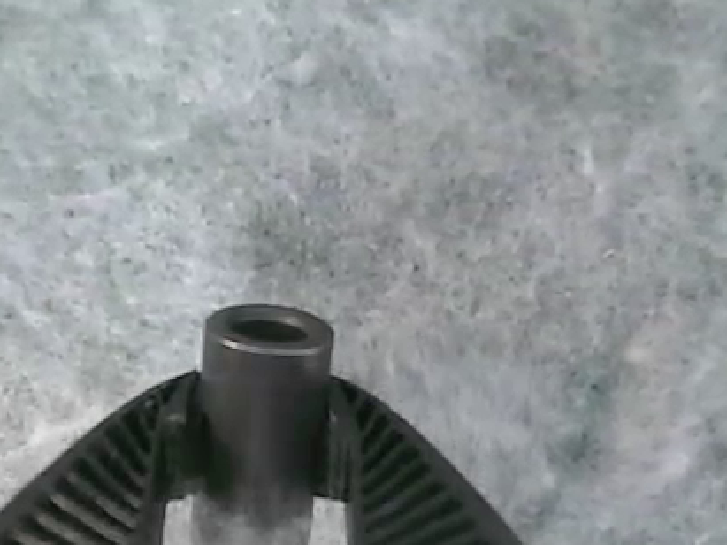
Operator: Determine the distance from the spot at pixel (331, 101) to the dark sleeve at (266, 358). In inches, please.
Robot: It comes to 1.9 in.
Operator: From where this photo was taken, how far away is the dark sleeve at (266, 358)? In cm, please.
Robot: 10.7 cm, roughly.
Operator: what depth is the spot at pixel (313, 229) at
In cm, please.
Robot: I'd say 13.6 cm.
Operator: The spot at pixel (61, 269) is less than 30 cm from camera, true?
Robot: Yes.
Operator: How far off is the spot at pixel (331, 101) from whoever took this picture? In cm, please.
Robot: Depth: 13.2 cm.
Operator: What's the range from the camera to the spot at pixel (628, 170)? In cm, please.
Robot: Depth: 13.6 cm.
